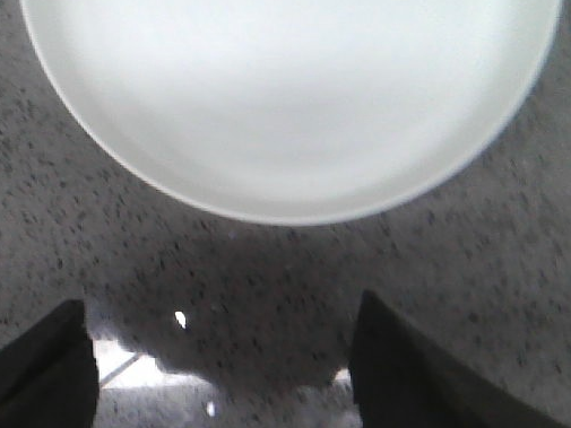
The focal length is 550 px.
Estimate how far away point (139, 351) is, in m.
0.200
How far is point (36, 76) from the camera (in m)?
0.213
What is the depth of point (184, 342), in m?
0.199
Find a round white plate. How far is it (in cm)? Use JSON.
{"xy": [271, 96], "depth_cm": 20.4}
